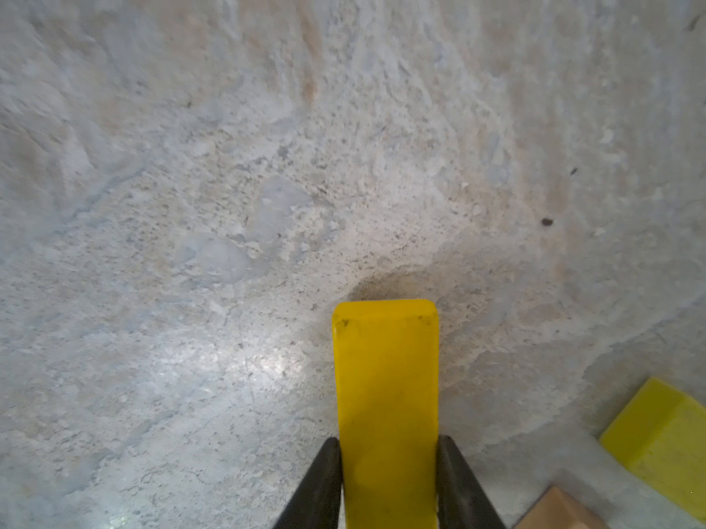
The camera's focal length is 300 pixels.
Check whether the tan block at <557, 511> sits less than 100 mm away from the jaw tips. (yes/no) yes
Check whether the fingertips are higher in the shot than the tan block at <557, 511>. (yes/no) yes
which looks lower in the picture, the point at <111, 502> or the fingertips the point at <111, 502>
